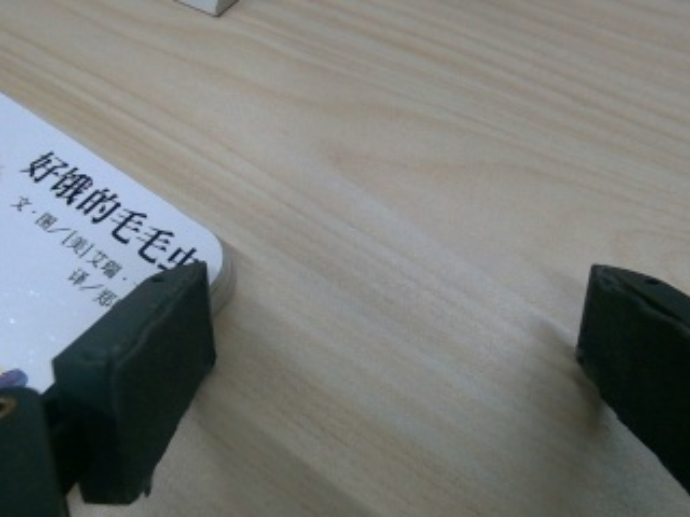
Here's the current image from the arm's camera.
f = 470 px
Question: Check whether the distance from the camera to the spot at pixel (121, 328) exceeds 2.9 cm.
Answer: yes

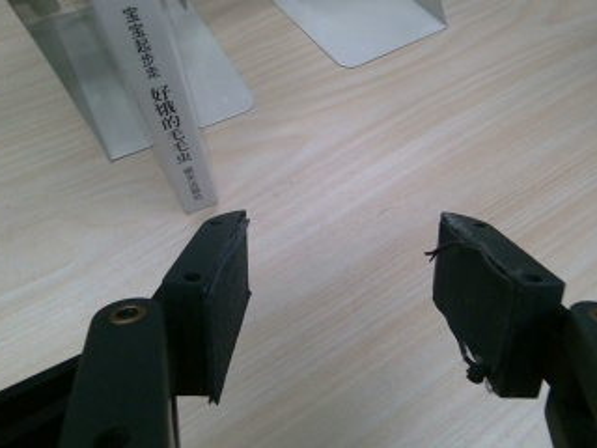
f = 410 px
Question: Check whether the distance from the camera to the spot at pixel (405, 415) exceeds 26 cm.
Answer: no

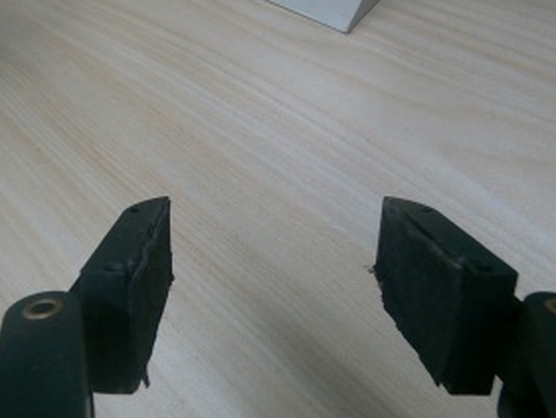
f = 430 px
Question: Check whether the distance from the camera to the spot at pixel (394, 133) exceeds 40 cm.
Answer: no

